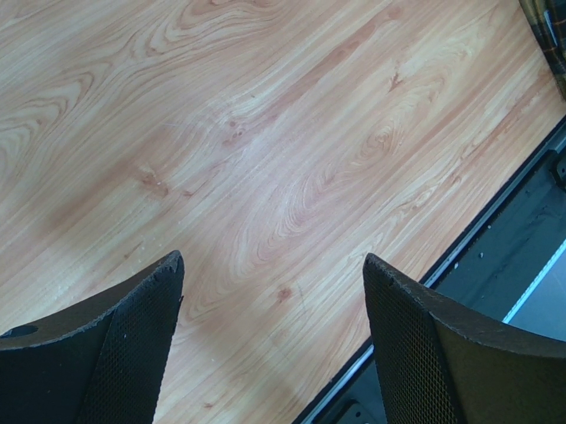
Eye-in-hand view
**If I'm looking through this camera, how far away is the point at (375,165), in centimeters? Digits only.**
42.6

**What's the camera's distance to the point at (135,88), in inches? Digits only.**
12.8

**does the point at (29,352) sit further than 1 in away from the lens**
yep

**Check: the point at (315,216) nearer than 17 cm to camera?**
nope

